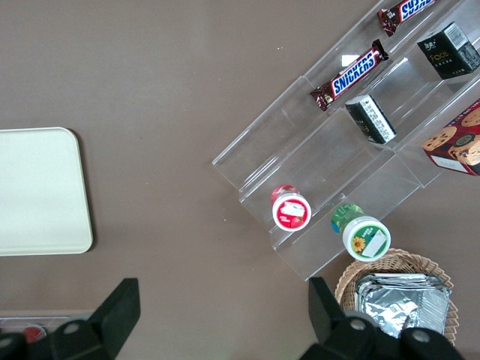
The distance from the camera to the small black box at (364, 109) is 41.2 cm.
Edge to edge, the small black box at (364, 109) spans 3.8 cm.
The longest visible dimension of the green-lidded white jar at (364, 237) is 8.6 cm.
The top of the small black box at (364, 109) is 14.6 cm above the table.
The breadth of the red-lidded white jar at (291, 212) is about 5.2 cm.
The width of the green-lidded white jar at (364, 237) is 5.1 cm.
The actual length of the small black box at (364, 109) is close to 8.0 cm.
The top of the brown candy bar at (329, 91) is 5.2 cm above the table.
